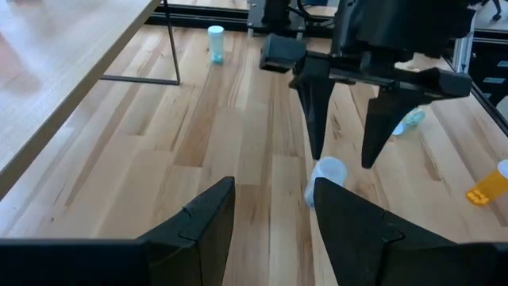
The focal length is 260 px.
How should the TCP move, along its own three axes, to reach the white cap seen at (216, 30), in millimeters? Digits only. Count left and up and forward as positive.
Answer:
[+80, +90, +386]
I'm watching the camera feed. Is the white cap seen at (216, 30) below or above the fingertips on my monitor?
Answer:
above
